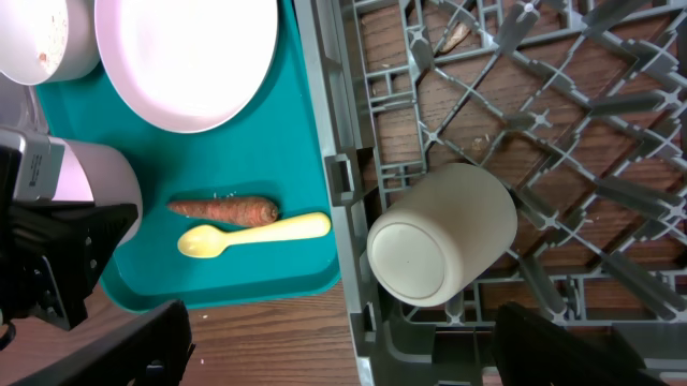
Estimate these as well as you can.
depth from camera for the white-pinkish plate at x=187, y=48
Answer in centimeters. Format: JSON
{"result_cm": 31.8}
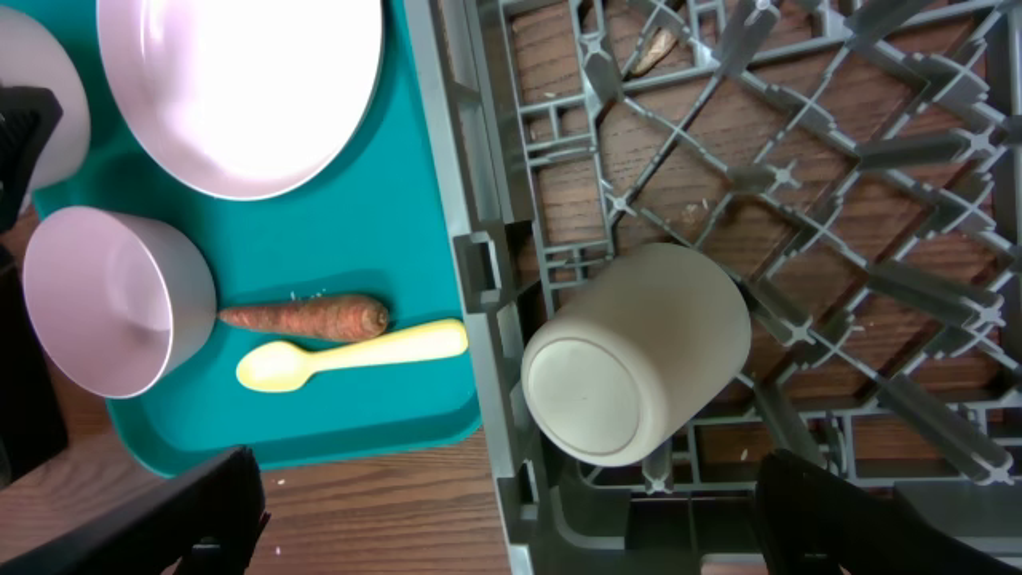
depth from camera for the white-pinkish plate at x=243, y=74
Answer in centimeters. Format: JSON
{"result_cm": 30.6}
